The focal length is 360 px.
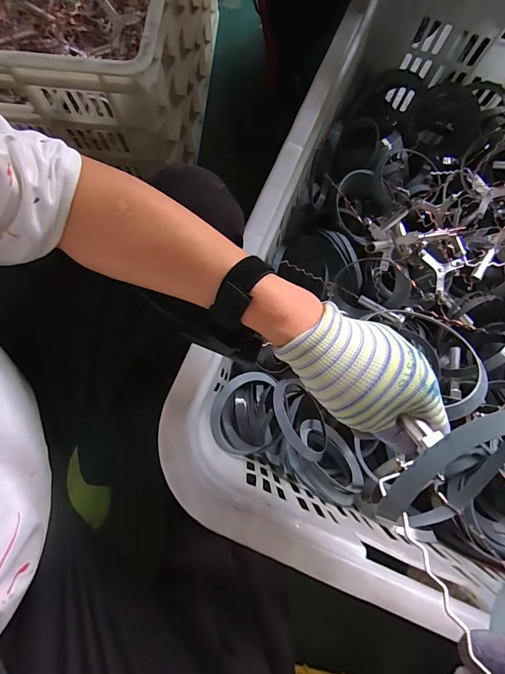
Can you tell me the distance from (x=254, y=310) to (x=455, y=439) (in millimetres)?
143

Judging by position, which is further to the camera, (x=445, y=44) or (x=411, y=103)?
(x=411, y=103)

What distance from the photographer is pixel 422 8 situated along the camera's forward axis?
1.666 feet

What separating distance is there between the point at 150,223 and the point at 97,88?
13.43 inches

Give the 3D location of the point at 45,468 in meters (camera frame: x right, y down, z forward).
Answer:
(-0.188, 0.116, 0.339)

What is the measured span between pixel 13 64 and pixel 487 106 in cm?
76.9

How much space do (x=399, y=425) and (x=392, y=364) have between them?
5.3 centimetres

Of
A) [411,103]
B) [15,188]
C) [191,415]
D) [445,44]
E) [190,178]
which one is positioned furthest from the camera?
[411,103]

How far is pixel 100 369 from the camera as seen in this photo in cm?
46.7

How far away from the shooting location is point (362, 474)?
53.6 cm

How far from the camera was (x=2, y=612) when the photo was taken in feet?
0.989

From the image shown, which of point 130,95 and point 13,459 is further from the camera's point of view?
point 130,95

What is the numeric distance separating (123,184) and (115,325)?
0.220 meters

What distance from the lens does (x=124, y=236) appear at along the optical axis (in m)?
0.257

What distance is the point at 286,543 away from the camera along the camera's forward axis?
1.128ft

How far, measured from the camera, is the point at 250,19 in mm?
860

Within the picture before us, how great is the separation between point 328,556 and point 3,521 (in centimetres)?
26.3

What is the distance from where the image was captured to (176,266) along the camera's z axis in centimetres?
26.3

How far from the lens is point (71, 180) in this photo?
0.250m

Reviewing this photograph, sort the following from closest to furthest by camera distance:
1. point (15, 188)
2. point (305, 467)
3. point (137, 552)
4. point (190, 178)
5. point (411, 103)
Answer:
point (15, 188) < point (190, 178) < point (137, 552) < point (305, 467) < point (411, 103)

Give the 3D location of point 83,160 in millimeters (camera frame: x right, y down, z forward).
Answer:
(-129, -136, 260)

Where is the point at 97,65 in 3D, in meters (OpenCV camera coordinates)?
(-0.195, -0.341, 0.414)
